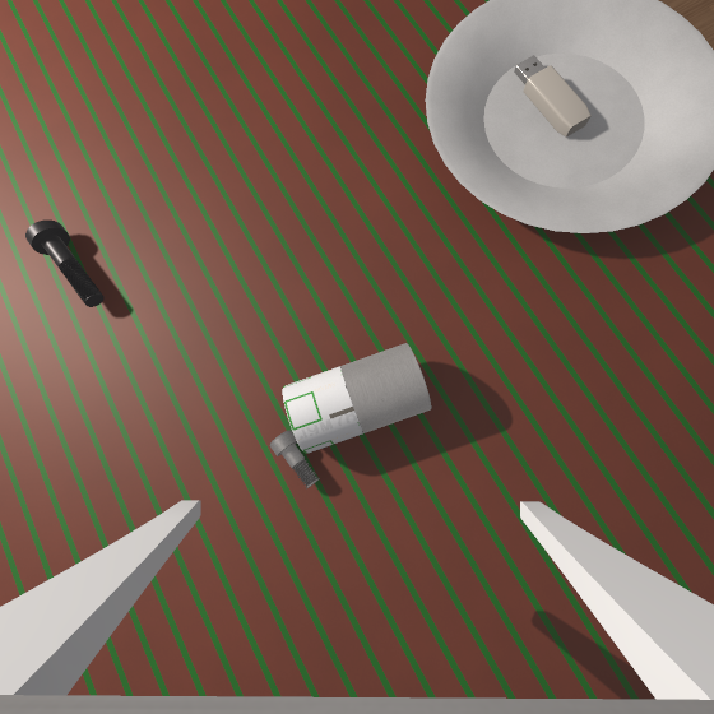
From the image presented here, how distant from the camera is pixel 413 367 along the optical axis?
187 mm

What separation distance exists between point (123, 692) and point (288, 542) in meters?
0.099

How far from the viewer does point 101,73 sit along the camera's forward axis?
0.890 feet

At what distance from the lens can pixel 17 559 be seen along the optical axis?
0.702ft

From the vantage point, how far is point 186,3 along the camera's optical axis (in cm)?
27.8

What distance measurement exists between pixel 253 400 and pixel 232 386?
0.044ft

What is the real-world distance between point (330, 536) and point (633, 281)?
0.648ft

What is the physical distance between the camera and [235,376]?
0.739 feet

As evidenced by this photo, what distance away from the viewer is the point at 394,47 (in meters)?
0.260

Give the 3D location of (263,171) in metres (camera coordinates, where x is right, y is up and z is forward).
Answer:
(-0.054, 0.106, 0.249)

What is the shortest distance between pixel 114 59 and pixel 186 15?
0.176ft

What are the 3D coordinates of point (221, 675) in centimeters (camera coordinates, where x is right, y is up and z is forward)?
(-6.2, -14.5, 19.7)

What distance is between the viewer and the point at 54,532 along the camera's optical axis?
0.215 metres

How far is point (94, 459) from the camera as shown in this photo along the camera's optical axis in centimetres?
22.2

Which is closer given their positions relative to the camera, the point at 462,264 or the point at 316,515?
the point at 316,515

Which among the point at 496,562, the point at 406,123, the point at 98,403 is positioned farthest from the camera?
the point at 406,123

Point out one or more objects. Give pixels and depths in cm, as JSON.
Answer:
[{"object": "bolt", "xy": [293, 457], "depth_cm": 20.5}, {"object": "plug", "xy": [552, 96], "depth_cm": 23.0}, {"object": "battery", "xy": [356, 398], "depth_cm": 18.6}, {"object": "plate", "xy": [622, 89], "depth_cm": 23.9}]

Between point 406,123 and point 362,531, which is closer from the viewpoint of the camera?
point 362,531
